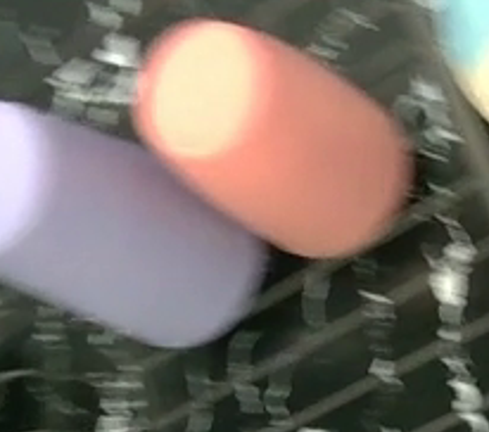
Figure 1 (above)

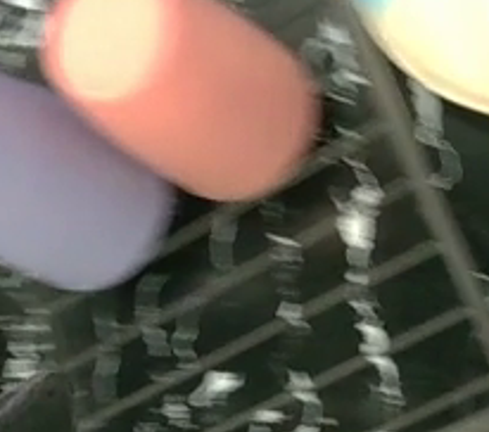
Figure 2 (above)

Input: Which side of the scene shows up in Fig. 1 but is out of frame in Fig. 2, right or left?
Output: left
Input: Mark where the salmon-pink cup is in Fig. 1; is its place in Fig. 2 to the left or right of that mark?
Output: left
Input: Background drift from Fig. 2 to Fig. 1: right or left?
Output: right
